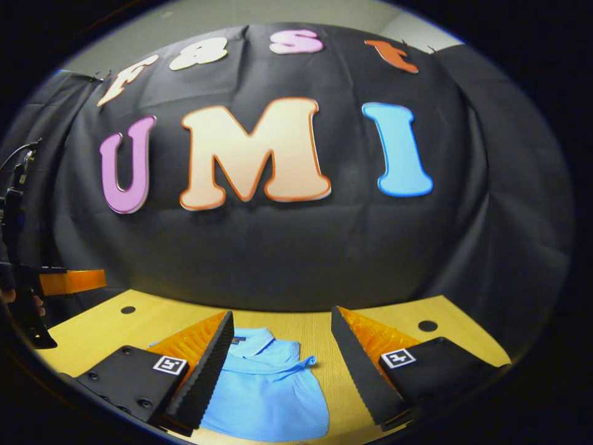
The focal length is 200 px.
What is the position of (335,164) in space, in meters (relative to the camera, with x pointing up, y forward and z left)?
(0.153, 0.435, -0.093)

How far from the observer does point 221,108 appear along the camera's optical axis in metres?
0.41

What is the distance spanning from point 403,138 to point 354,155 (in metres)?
0.17

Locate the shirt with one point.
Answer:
(269, 395)

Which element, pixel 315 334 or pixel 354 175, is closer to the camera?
pixel 315 334

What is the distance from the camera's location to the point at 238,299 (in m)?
0.48

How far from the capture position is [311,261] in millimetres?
459

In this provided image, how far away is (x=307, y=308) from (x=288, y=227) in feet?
0.82

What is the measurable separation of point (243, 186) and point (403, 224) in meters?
0.40

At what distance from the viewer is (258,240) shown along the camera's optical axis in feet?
1.47

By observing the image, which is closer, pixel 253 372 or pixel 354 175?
pixel 253 372

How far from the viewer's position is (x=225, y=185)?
16.76 inches

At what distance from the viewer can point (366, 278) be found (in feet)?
1.53

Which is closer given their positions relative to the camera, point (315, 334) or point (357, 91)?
point (315, 334)

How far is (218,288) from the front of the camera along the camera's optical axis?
47.3cm

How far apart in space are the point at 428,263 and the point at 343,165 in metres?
0.39

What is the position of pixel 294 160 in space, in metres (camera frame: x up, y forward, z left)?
(0.160, 0.429, 0.002)

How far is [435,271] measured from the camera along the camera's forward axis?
47.2 centimetres
